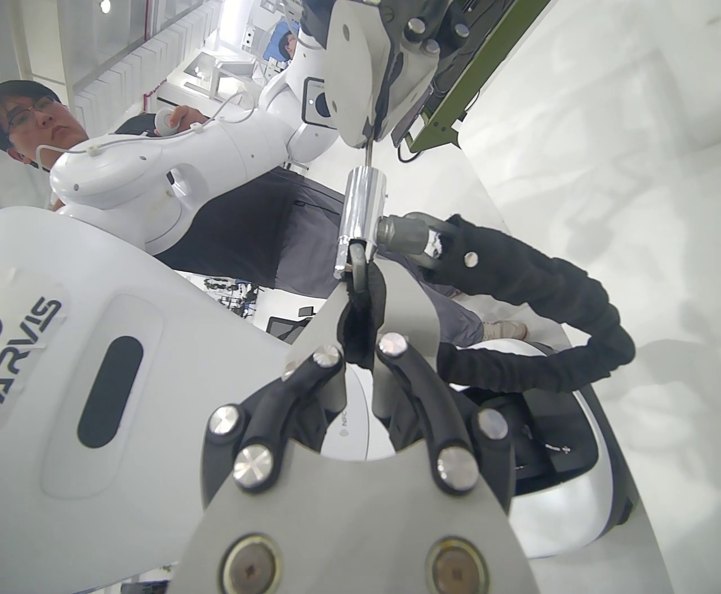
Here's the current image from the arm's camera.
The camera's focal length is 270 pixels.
Weighing the spot at pixel (x=584, y=143) against the cylinder near (x=364, y=208) for camera distance, the nearer is the cylinder near (x=364, y=208).
Looking through the camera, the spot at pixel (x=214, y=53) is about two hundred four inches away.
The depth of the spot at pixel (x=101, y=477) is six inches.
